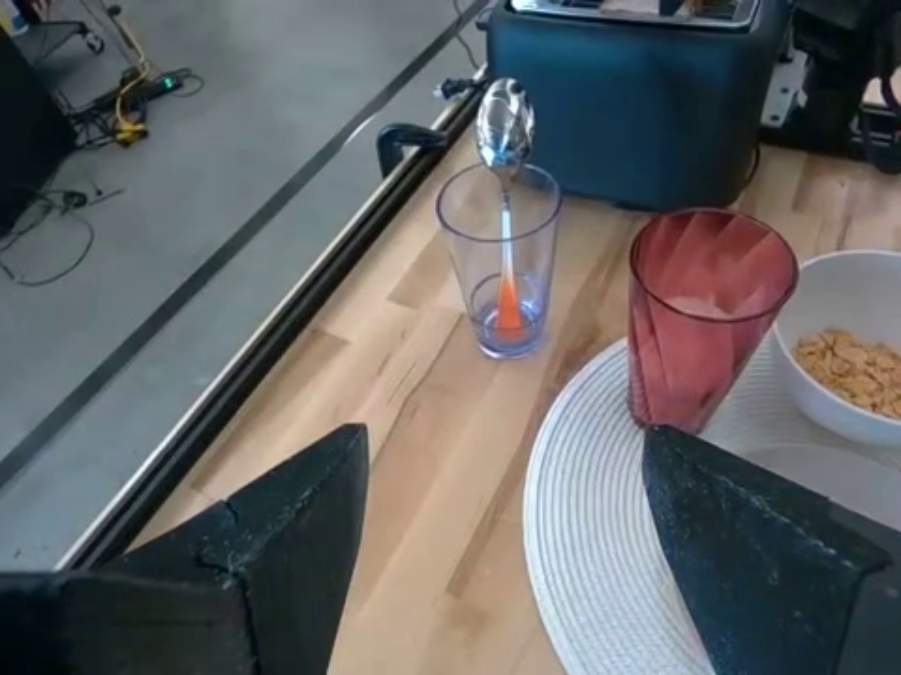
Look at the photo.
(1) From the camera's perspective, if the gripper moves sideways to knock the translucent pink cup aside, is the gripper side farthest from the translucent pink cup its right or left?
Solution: Left
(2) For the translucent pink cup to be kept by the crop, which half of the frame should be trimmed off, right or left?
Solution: Left
